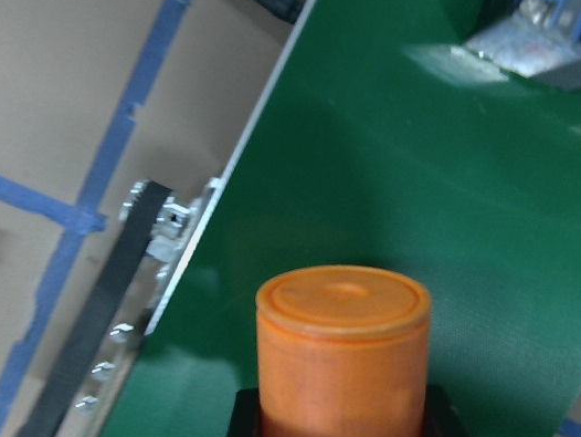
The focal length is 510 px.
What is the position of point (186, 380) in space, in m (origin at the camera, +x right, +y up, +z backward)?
(-0.035, -0.054, -0.171)

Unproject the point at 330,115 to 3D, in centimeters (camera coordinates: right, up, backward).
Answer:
(1.3, 3.3, -16.4)

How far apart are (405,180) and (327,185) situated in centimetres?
2.6

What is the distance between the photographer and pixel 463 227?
173mm

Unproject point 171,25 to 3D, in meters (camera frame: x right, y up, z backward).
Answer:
(-0.051, 0.082, -0.223)

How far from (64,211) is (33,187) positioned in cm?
1.6

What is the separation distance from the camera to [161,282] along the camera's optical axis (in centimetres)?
17.4

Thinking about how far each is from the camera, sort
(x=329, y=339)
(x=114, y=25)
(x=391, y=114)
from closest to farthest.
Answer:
(x=329, y=339) < (x=391, y=114) < (x=114, y=25)

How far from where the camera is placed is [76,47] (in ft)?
0.721

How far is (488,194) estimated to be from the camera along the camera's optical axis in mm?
172

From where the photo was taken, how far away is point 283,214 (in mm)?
167

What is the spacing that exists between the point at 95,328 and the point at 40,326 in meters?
0.072

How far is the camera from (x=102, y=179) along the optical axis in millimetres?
229

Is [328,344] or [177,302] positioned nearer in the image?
[328,344]

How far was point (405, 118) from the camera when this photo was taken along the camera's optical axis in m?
0.167

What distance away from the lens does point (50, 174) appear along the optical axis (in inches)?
8.91

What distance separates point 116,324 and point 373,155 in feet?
0.371

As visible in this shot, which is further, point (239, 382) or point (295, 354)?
point (239, 382)

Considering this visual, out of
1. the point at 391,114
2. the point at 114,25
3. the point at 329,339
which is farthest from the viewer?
the point at 114,25

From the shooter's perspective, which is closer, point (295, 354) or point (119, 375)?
point (295, 354)

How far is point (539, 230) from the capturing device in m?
0.176

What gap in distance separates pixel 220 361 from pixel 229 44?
0.444 ft
